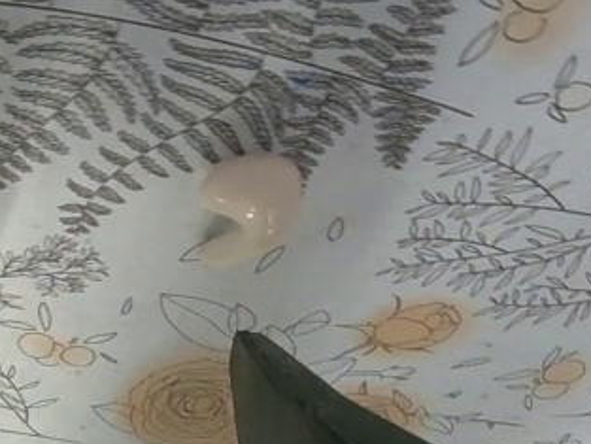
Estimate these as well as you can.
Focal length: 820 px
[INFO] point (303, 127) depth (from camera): 6.1 in
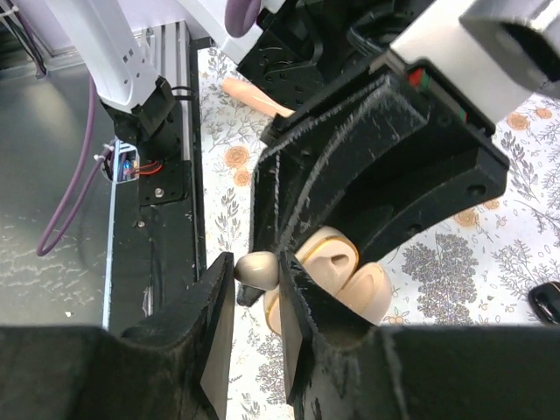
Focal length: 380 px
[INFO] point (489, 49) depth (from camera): 5.4 in
